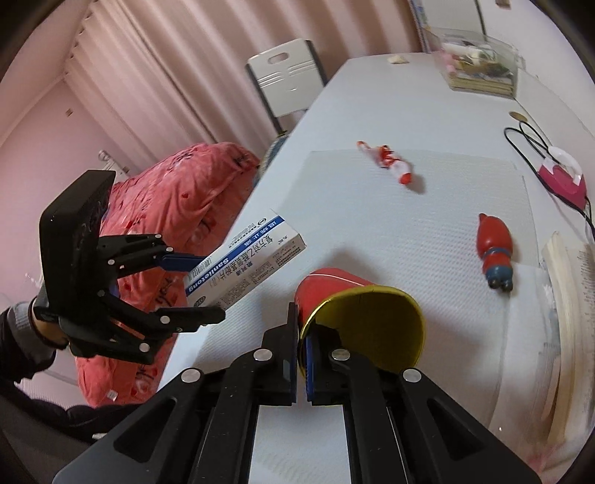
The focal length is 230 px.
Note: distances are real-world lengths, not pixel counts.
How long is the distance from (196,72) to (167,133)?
79.5 cm

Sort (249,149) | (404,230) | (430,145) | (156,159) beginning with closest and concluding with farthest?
1. (404,230)
2. (430,145)
3. (249,149)
4. (156,159)

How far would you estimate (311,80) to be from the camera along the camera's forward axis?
2.847 ft

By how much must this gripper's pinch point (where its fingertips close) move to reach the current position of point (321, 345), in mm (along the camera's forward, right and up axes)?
(-39, 10, -2)

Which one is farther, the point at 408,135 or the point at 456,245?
the point at 408,135

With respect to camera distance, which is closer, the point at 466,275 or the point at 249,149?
the point at 466,275

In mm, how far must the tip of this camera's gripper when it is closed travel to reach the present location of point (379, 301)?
50

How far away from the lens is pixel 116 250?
17.0cm

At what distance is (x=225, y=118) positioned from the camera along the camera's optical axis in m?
1.408

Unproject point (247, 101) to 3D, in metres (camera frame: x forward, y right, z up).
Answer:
(1.272, -0.327, 1.019)

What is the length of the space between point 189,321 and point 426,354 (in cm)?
19.4

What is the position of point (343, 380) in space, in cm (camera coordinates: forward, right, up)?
(7.2, 1.7, -4.5)

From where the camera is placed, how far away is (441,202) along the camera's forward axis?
0.749ft

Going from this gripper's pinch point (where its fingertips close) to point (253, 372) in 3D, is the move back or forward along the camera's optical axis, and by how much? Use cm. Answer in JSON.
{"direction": "back", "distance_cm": 5.8}

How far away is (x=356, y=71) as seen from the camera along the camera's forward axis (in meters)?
0.607

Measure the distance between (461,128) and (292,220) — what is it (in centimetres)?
34.2

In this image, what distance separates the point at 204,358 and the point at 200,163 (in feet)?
3.876

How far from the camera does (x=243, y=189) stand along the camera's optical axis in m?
1.395

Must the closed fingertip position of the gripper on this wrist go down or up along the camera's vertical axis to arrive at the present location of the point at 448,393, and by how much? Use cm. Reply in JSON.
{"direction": "down", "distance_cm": 7.8}

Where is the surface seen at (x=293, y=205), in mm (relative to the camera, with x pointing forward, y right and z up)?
(325, -3, 69)

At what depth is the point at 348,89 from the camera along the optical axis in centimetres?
51.8

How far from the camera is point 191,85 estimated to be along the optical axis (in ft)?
3.829

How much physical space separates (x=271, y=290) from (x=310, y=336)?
16.9 cm

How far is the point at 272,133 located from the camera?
149.7 cm

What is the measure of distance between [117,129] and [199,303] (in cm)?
296.4

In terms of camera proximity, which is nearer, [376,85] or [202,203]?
[376,85]

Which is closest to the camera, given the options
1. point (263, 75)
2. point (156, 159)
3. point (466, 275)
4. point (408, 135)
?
point (466, 275)
